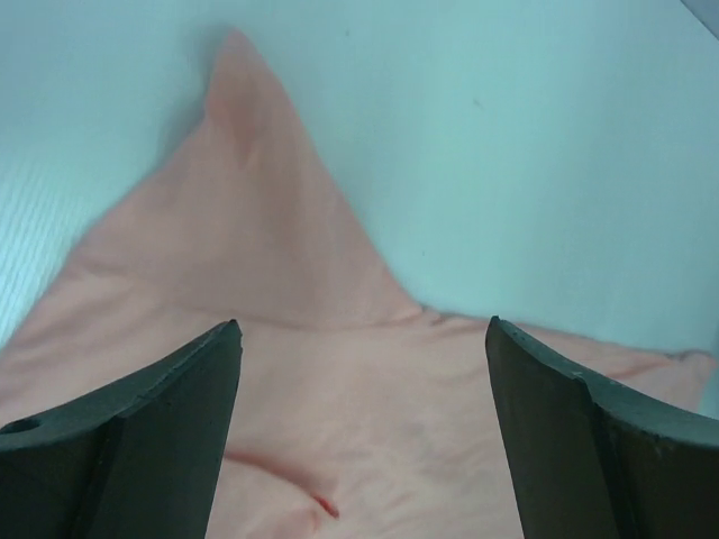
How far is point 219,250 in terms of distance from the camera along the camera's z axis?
0.281 metres

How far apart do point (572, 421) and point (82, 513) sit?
7.9 cm

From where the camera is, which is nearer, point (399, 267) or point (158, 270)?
point (158, 270)

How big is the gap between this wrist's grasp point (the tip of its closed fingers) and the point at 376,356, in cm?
19.3

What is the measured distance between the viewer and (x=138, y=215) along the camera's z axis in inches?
10.26

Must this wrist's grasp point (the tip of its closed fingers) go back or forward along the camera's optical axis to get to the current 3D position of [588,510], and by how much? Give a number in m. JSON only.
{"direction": "back", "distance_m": 0.068}

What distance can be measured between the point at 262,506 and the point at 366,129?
25.3 centimetres

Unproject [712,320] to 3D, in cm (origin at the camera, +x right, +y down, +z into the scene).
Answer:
(38.8, 5.6, 52.0)

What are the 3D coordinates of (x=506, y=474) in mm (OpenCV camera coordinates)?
(125, 176, 411)

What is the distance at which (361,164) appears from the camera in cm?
31.1

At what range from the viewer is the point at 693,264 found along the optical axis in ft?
1.602

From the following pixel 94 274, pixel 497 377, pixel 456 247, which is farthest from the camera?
pixel 456 247

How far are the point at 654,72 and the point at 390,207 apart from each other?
11.37 inches

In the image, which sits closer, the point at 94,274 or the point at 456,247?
the point at 94,274

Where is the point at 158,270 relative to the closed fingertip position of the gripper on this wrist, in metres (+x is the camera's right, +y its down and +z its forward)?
(-0.111, -0.019, 0.119)

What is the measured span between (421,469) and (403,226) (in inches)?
7.40

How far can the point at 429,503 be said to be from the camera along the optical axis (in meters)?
0.378

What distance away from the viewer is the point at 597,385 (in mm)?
93

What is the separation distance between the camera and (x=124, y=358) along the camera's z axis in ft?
0.877

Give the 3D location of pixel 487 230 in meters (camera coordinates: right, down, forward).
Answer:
(0.096, -0.029, 0.364)

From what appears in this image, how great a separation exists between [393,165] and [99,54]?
175mm

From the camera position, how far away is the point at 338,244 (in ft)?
1.025

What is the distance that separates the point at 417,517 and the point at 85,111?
0.352 metres

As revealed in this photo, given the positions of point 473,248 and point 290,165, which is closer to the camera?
point 290,165

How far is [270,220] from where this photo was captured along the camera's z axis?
29.1cm

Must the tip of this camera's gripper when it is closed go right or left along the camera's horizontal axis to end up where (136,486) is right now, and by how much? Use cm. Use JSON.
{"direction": "left", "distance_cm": 3.9}

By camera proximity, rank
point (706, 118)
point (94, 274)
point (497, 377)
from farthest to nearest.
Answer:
1. point (706, 118)
2. point (94, 274)
3. point (497, 377)
